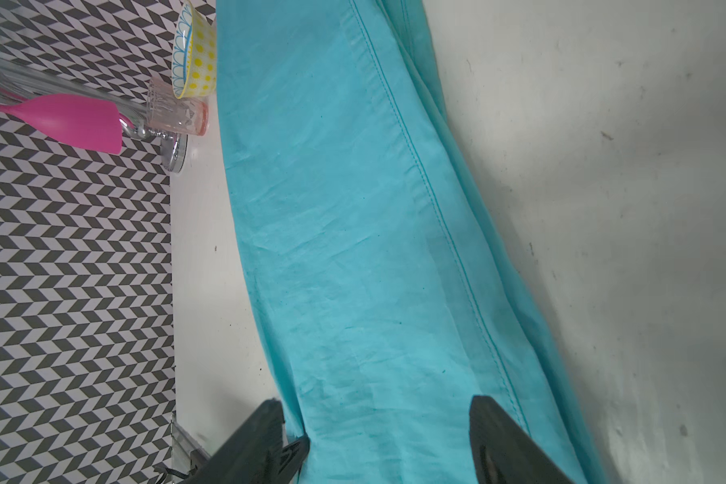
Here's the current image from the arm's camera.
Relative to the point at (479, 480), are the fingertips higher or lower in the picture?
higher

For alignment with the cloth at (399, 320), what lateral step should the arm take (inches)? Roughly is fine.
1 in to the right

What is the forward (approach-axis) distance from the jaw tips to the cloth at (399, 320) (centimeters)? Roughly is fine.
6 cm

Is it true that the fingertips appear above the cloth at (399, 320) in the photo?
no

